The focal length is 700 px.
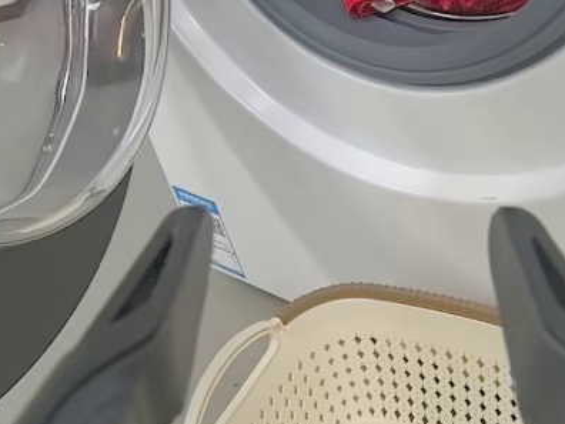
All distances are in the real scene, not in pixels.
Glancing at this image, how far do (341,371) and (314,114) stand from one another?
0.213 metres

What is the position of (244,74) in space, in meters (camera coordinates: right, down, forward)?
(-0.031, -0.110, 0.561)

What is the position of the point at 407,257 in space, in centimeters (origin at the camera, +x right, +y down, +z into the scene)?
(9.6, 3.6, 54.1)

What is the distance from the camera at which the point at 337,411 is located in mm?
600

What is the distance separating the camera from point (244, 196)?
64.5cm

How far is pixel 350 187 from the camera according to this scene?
1.751ft

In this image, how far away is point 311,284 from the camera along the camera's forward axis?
26.12 inches

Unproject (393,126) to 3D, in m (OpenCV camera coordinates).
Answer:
(0.078, -0.060, 0.490)

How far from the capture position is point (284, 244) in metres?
0.652

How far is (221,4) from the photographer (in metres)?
0.533

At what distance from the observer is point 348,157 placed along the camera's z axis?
526 millimetres

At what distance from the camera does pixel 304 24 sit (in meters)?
0.495

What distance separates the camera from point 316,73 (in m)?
0.511
